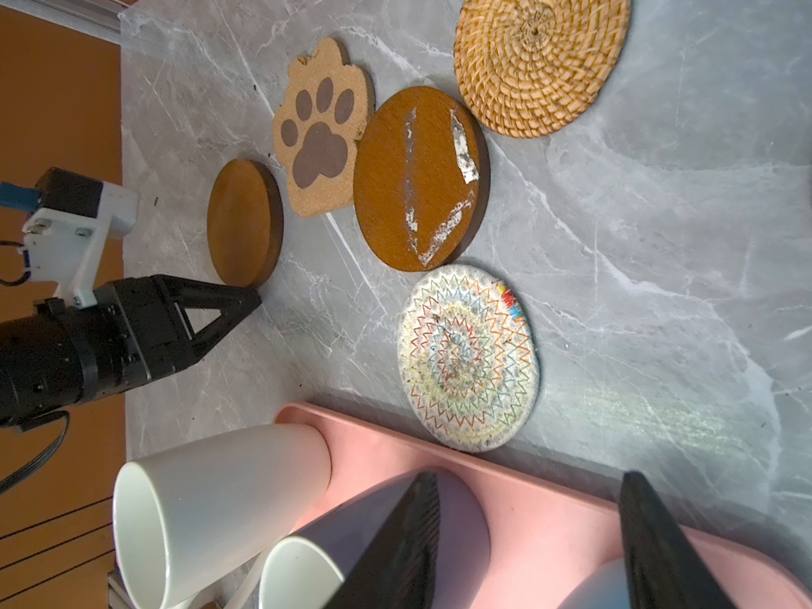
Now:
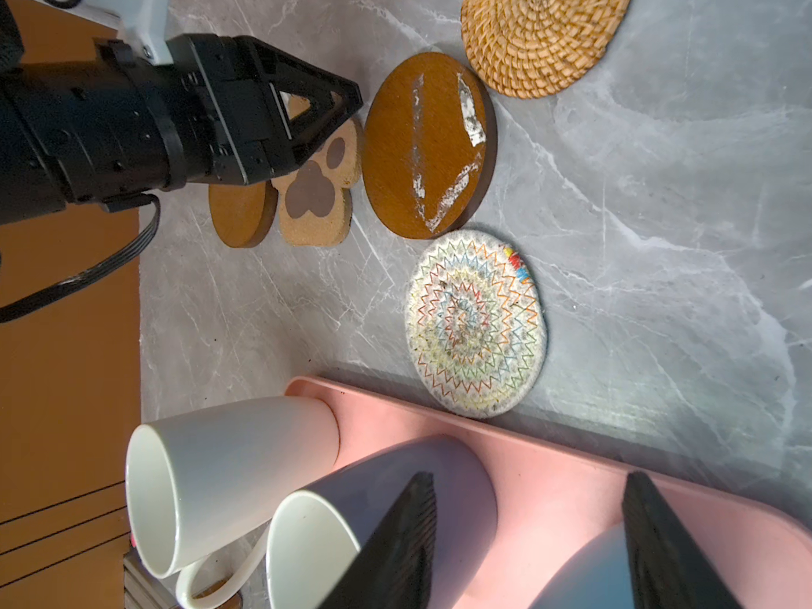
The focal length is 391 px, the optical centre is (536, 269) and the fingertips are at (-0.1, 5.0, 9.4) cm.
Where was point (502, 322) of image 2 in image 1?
[495, 358]
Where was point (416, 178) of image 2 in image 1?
[408, 211]
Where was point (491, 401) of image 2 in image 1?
[484, 436]
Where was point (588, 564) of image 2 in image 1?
[586, 601]
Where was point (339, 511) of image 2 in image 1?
[332, 557]
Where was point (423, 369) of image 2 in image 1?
[415, 401]
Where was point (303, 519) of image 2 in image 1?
[296, 561]
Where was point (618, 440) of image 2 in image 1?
[609, 479]
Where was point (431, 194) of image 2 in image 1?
[424, 228]
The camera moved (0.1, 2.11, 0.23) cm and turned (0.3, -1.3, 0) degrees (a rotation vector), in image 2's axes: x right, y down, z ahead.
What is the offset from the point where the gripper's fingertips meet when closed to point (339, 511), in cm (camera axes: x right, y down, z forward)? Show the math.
Match in image 1: (332, 557)
Lens distortion: small
Corrected for the turn = (332, 557) rotated by (-0.3, 1.3, 0) degrees = (342, 557)
Shift in y = 557 − 511 = 46 px
Pixels from centre = 557 − 269 = 288 px
Depth = (focal length × move down − pixels from centre × move ahead) / shift = (391 × 2.11 − 288 × 0.23) / 46 = (825.01 − 66.24) / 46 = 758.77 / 46 = 16.5 cm
Right of the camera ≈ -8.3 cm
Down from the camera ≈ 9.6 cm
From the fingertips = (right, down, depth) − fingertips = (-8.3, 9.6, 16.5) − (-0.1, 5.0, 9.4) = (-8.2, 4.6, 7.1) cm
Would the fingertips close on that exact spot? no
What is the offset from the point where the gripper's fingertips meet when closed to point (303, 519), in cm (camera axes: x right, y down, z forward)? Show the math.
Match in image 1: (296, 561)
Lens distortion: small
Corrected for the turn = (296, 561) rotated by (-0.3, 1.3, 0) degrees = (307, 560)
Shift in y = 560 − 519 = 41 px
Pixels from centre = 560 − 269 = 291 px
Depth = (focal length × move down − pixels from centre × move ahead) / shift = (391 × 2.11 − 291 × 0.23) / 41 = (825.01 − 66.93) / 41 = 758.08 / 41 = 18.5 cm
Right of the camera ≈ -11.0 cm
Down from the camera ≈ 11.1 cm
From the fingertips = (right, down, depth) − fingertips = (-11.0, 11.1, 18.5) − (-0.1, 5.0, 9.4) = (-10.9, 6.1, 9.1) cm
Would the fingertips close on that exact spot? no
